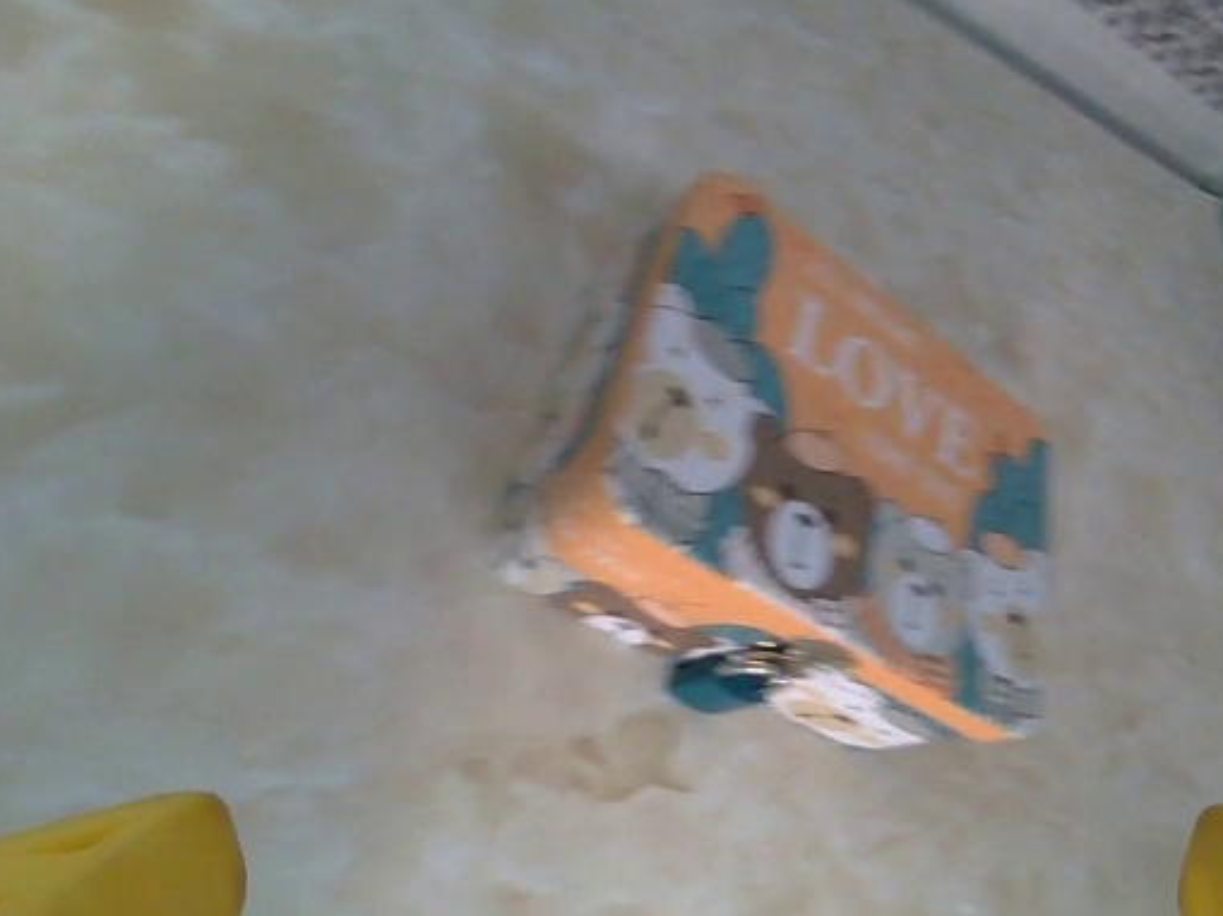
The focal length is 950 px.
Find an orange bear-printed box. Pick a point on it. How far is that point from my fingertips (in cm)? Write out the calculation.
Where the fingertips would meet: at (710, 848), depth ≈ 9.4 cm
Orange bear-printed box: at (770, 460), depth ≈ 27.0 cm
Ahead = object depth - fingertip depth = 27.0 - 9.4 = 17.6 cm
Right of the fingertips ≈ 1.8 cm
Down from the fingertips ≈ -4.6 cm
Straight-line distance = √(ahead² + right² + down²) = √(17.6² + 1.8² + (-4.6)²) = 18.3 cm
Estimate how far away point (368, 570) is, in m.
0.266
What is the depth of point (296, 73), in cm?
29.9
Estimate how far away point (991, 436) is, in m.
0.340
